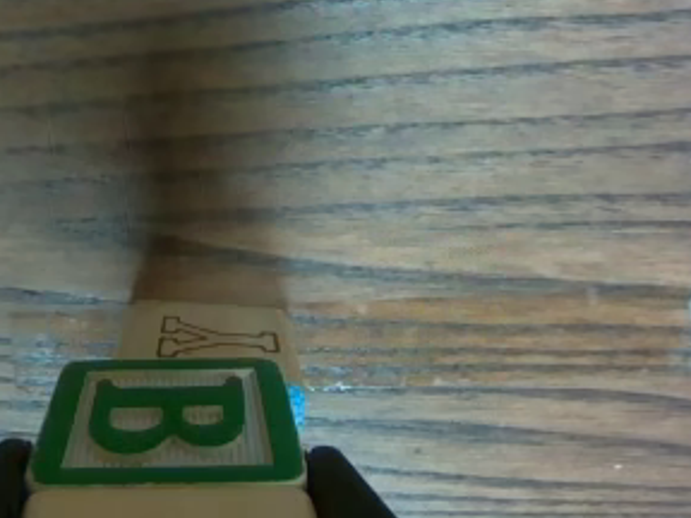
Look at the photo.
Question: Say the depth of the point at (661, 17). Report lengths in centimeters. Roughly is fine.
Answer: I'd say 14 centimeters.

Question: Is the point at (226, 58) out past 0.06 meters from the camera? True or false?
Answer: True.

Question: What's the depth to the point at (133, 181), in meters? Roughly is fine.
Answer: Roughly 0.13 meters from the viewpoint.

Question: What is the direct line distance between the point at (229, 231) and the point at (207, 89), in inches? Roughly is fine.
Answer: The distance is about 1 inch.

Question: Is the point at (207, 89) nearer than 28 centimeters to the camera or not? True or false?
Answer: True.

